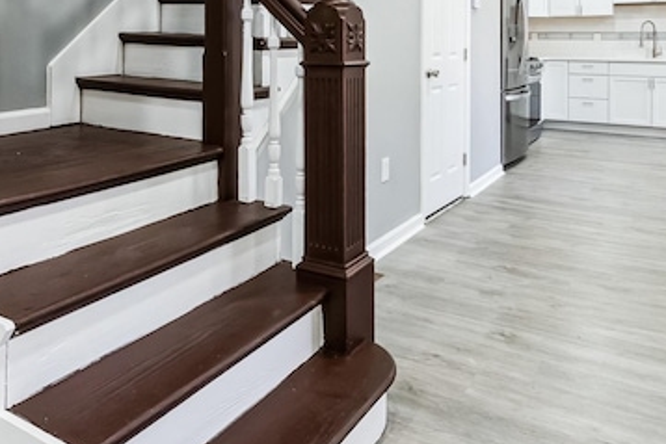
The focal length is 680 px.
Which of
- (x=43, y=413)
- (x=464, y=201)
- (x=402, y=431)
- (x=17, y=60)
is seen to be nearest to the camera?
(x=43, y=413)

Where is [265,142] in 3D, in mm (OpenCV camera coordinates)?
(-263, -312, 2613)

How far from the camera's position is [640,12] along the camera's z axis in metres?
8.20

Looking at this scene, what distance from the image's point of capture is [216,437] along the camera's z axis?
1.64 metres

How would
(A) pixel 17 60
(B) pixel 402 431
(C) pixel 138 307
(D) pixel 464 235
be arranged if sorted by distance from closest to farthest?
(C) pixel 138 307
(B) pixel 402 431
(A) pixel 17 60
(D) pixel 464 235

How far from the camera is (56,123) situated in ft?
8.95

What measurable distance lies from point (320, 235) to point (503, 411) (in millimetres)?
783

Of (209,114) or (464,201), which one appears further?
(464,201)

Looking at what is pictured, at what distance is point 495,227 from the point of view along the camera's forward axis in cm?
420

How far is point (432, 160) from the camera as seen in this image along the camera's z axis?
169 inches

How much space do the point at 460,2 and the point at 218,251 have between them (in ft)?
10.8

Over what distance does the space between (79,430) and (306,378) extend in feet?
2.38

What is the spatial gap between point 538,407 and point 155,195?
1346 millimetres

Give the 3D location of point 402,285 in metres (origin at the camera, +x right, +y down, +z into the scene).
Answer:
(0.33, 0.29, 3.23)

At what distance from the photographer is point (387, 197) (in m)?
3.74

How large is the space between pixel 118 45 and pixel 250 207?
126 cm

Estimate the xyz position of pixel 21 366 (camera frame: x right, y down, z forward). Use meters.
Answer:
(-0.63, 0.29, 1.41)

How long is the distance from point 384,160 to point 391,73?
0.48 m

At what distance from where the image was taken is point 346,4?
1.93 metres

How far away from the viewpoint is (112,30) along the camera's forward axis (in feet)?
9.64

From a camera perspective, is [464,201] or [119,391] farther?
[464,201]

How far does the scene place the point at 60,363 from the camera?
1501 mm

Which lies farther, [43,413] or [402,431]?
[402,431]
